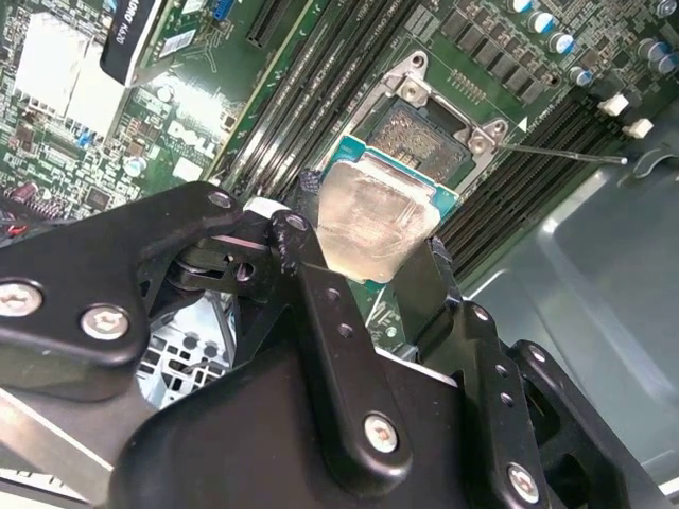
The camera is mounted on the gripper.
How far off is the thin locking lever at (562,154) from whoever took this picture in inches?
8.8 inches or so.
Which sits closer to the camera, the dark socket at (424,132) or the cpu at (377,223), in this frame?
Looks like the cpu.
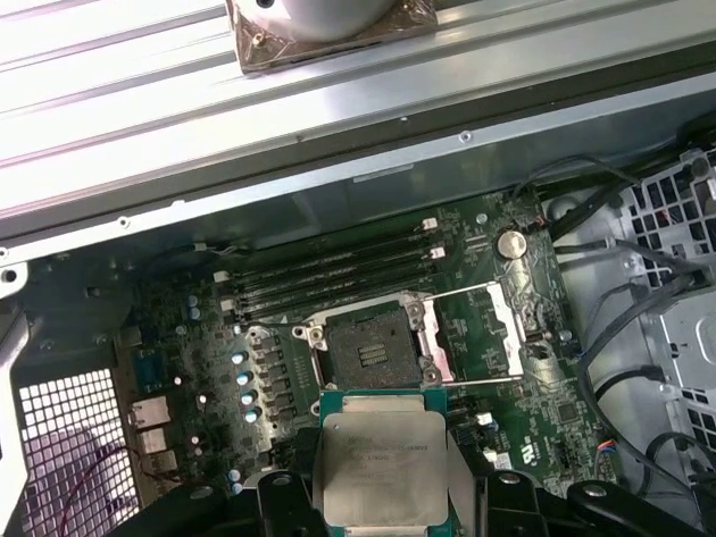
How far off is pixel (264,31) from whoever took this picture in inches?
13.8 inches or so.
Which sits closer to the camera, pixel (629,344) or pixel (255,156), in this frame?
Looks like pixel (255,156).
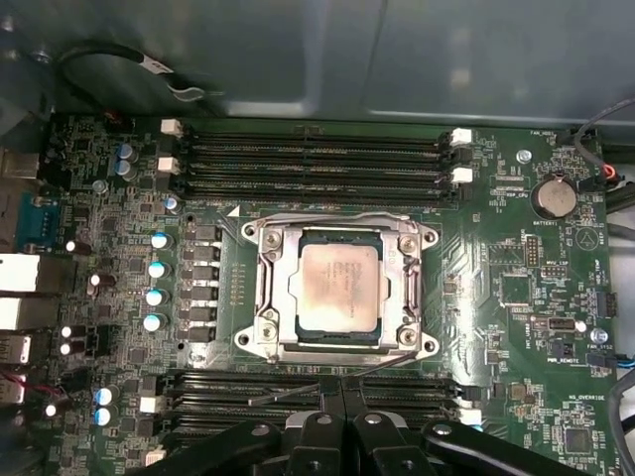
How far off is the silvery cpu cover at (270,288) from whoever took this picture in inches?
7.8 inches or so.
